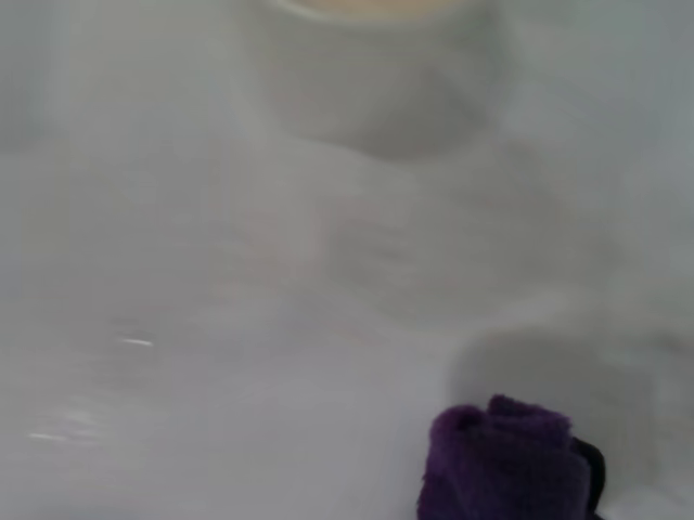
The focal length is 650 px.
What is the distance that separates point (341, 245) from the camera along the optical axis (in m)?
0.203

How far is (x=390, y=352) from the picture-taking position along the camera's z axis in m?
0.202

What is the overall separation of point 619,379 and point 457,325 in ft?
0.176

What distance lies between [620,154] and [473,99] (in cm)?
4.9

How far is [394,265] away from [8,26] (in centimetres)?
13.5

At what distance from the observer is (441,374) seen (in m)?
0.203

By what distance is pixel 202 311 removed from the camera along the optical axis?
204 mm

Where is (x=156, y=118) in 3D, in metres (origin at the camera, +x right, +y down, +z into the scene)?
(-0.060, -0.043, 0.200)

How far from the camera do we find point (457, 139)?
20.5 centimetres

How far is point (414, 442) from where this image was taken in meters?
0.202

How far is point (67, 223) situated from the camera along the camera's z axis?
0.197m

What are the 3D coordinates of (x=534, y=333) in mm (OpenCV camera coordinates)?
(56, 22, 205)

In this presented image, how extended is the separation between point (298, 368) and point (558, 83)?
12.0 centimetres

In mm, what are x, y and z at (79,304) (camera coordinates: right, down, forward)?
(-82, 13, 197)

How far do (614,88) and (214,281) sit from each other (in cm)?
13.8

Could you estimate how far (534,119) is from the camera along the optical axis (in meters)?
0.205

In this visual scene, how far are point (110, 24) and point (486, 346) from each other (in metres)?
0.150

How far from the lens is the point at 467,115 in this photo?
0.672ft
